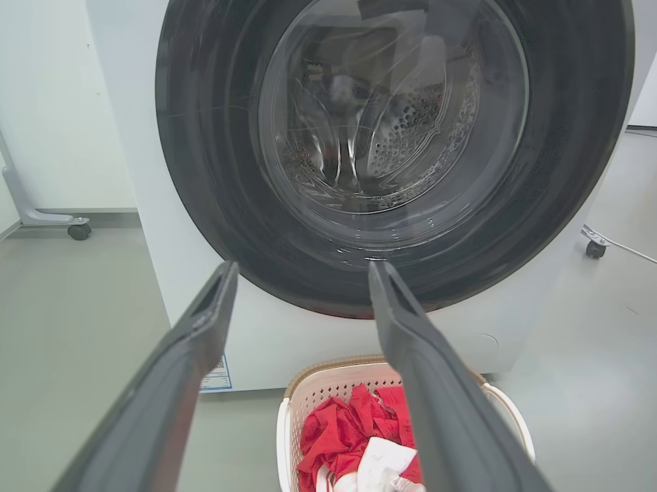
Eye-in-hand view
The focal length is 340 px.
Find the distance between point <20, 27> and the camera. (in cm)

About 78.8 cm.

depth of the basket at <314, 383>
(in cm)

About 49.3 cm.

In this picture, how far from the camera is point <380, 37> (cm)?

About 34.8 cm.

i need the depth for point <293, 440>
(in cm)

About 43.7 cm.

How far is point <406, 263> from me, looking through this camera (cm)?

About 45.6 cm.

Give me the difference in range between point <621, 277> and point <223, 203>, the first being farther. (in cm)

About 67.8 cm.

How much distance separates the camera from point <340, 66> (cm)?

About 36.2 cm.

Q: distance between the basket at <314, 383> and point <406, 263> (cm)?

About 22.5 cm.

